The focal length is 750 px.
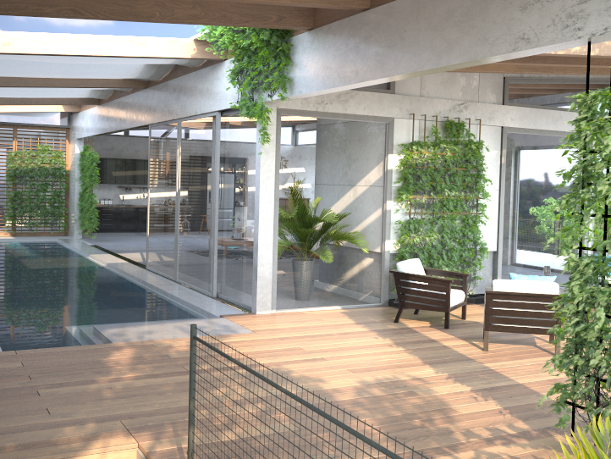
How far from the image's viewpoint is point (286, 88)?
8703mm

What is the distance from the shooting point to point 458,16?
6004 mm

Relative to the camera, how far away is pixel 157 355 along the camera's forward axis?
732 centimetres

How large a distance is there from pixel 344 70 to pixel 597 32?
10.7 ft

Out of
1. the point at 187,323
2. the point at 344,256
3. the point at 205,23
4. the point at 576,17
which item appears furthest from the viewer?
the point at 344,256

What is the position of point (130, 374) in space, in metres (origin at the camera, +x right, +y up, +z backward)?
(-1.51, -1.26, -6.58)

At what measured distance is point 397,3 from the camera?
6.78 metres

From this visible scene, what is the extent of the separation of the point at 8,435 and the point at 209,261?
635cm

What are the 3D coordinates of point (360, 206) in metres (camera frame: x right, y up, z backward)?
(0.77, 0.32, -10.34)

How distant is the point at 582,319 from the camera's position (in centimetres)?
484

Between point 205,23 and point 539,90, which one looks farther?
point 539,90

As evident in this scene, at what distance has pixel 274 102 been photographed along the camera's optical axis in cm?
943

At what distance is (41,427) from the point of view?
5.17 meters

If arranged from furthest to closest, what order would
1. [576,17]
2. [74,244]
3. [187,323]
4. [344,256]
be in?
[74,244] > [344,256] > [187,323] > [576,17]

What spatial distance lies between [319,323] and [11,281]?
20.2ft

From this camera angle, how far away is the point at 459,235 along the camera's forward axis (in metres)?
10.9

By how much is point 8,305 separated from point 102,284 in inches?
89.4

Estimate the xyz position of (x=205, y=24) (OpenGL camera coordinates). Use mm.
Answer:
(-1043, 2136, -7786)

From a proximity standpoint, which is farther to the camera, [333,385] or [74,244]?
[74,244]

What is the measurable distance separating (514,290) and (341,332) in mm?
2052

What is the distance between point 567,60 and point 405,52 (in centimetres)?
430

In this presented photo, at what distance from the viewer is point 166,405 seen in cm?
573
